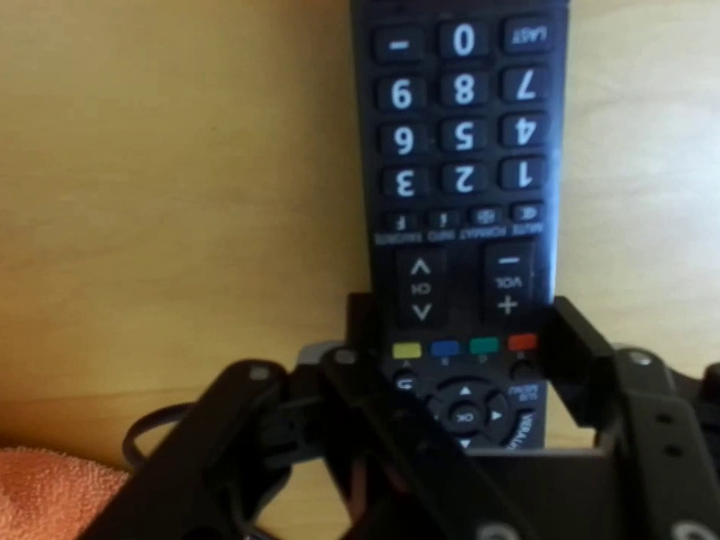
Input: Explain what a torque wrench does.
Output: A torque wrench tightens a bolt or nut to a set amount of torque.
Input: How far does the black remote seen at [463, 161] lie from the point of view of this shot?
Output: Approximately 5.3 inches.
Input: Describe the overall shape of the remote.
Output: Long, thin rectangle
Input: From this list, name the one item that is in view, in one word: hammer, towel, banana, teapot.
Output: Towel
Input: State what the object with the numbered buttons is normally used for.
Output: It is normally used to control a television from a distance.
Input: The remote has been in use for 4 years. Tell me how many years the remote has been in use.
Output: The remote has been in use for 4 years.
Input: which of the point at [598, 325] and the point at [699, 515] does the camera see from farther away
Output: It would be the point at [598, 325].
